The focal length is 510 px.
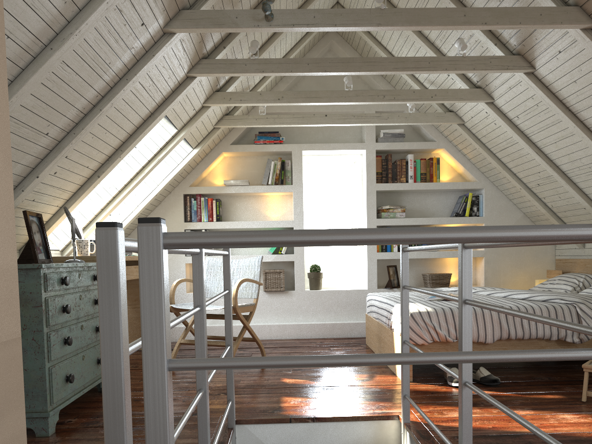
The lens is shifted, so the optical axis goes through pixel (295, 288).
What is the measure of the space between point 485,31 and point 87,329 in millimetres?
2915

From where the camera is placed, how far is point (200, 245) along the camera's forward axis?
0.68 m

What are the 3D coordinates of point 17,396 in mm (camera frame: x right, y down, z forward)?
(-835, 326, 1525)

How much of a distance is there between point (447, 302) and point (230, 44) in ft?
6.92

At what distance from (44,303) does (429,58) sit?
2540mm

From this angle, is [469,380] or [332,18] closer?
[469,380]

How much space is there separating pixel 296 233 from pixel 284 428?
192cm

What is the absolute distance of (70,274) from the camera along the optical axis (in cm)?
250

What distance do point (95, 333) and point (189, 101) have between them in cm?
167

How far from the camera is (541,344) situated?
3.11 m

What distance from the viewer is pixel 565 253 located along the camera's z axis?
4.73m

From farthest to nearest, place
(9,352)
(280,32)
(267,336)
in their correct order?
(267,336), (280,32), (9,352)

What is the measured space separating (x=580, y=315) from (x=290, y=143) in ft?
10.1

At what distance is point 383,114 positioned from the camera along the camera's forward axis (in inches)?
168

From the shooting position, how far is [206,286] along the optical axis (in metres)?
4.00

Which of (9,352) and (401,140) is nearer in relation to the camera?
(9,352)

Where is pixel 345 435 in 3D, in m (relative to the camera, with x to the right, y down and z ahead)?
(0.24, 0.71, 2.46)

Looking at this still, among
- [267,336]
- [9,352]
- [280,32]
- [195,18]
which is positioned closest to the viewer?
[9,352]

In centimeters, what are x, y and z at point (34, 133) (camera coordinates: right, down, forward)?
(-117, -69, 227)

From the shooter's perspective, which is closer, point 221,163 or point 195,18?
point 195,18

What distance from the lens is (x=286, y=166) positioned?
15.8 feet

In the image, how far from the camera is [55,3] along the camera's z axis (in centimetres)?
176

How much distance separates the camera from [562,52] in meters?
2.81
